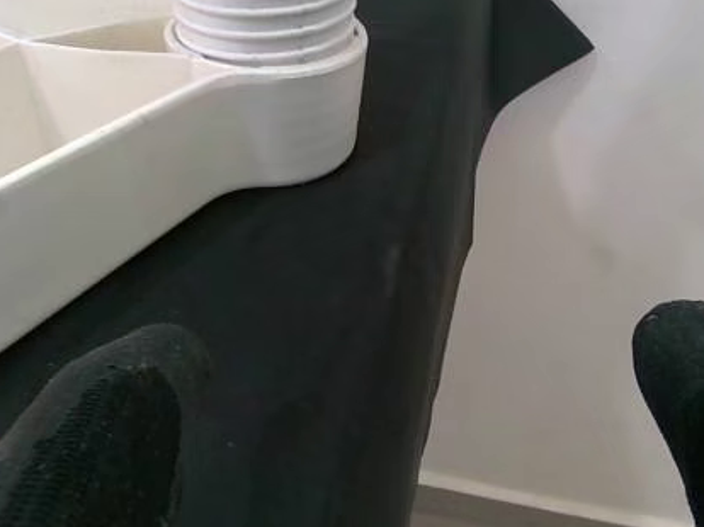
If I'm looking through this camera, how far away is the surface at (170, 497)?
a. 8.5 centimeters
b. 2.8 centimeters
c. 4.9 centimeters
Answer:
a
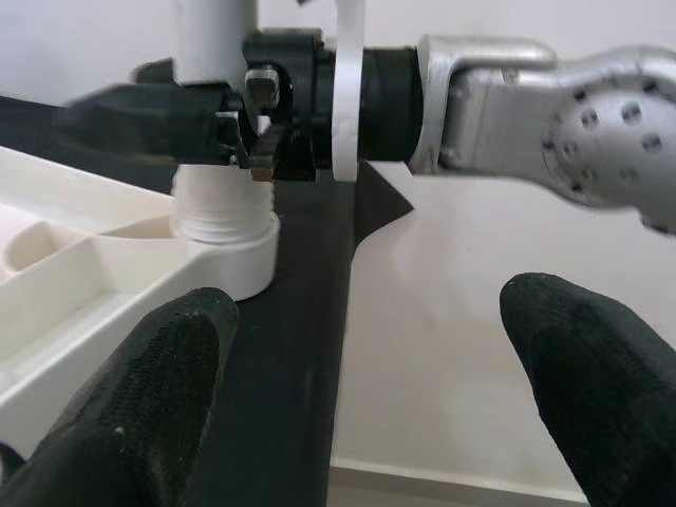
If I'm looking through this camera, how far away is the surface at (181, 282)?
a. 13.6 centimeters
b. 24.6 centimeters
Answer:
b
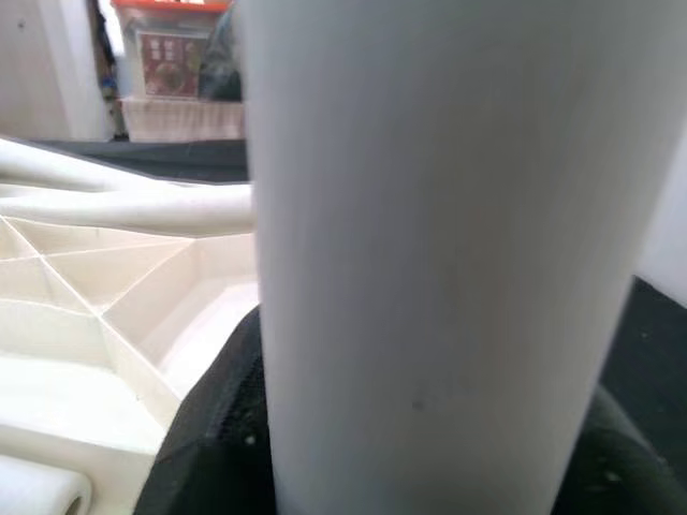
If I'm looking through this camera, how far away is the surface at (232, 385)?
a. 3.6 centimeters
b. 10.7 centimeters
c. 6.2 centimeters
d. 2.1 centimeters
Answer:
c
